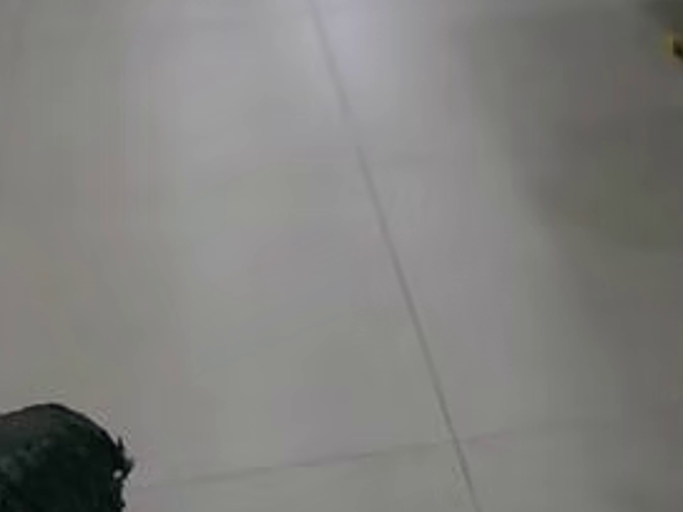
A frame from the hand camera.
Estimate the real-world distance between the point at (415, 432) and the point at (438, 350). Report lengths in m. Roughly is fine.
About 0.12 meters.

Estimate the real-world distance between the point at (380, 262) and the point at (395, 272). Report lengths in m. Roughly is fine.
About 0.03 meters.

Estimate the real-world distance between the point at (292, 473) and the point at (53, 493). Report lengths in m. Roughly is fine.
About 0.99 meters.

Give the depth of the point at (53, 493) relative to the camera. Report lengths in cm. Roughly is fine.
About 9 centimeters.

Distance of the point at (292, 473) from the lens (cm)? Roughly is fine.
About 105 centimeters.

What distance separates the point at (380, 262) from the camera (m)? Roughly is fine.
About 1.29 meters.

